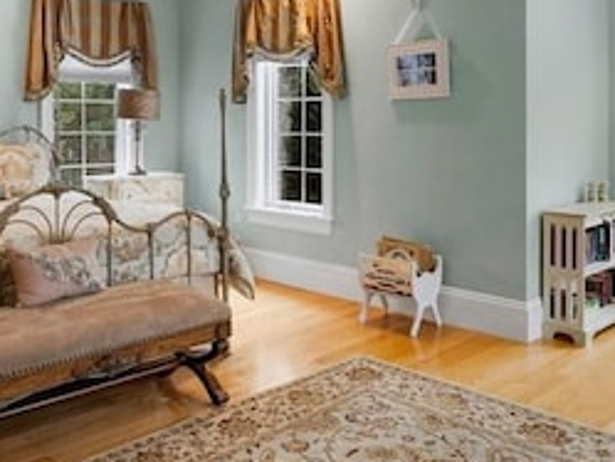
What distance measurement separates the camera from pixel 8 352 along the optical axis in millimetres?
2639

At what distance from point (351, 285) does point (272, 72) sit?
186 centimetres

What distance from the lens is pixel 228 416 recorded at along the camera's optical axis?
10.6ft

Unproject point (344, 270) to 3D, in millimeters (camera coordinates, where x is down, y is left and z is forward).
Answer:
(250, -258, 5193)

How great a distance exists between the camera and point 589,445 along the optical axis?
9.83ft

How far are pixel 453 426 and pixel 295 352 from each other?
3.84 ft

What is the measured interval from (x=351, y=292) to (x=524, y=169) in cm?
162

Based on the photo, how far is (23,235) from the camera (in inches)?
132

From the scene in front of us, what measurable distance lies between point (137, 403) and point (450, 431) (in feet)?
4.59

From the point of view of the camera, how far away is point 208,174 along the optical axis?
6167 mm

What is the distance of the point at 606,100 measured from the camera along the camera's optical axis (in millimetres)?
4878

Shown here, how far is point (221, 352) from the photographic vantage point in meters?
3.56

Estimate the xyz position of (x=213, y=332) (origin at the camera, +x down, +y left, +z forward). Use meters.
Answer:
(0.43, 0.43, 3.30)

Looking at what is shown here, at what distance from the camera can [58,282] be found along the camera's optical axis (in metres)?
3.12

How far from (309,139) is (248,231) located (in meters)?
0.98

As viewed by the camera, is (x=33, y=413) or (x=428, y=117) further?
(x=428, y=117)

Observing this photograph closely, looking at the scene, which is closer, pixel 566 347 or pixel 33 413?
pixel 33 413

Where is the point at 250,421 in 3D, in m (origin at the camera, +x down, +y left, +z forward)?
(0.78, 0.25, 3.18)

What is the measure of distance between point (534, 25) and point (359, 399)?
2.34 meters

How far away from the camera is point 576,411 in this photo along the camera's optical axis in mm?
3349

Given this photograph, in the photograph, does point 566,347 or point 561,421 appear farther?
point 566,347
